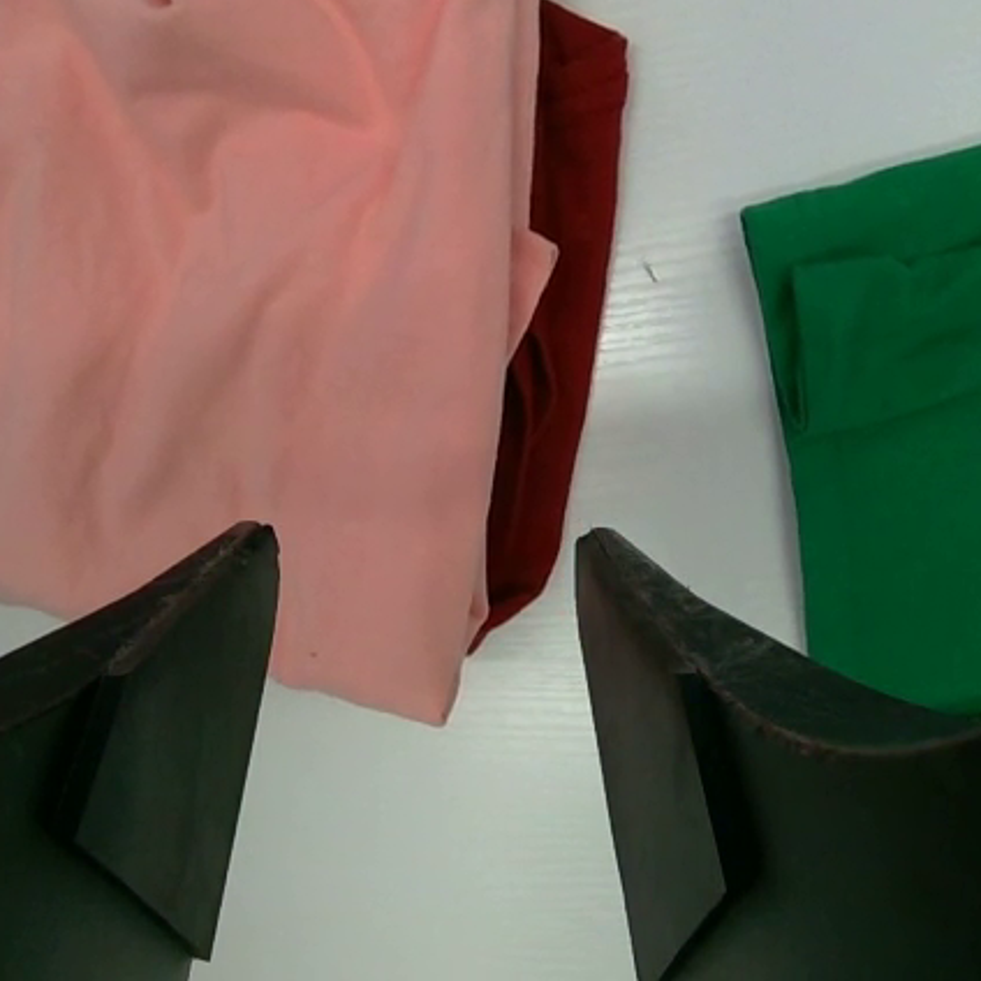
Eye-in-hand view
### Which side should I shove the pink cloth seen at <163, 253> from, left or right, so it slides out of the frame across the more distant side edge?
left

### To reach the green t-shirt seen at <975, 311> from the image centre, should the gripper move towards or away from the image's right edge?
towards

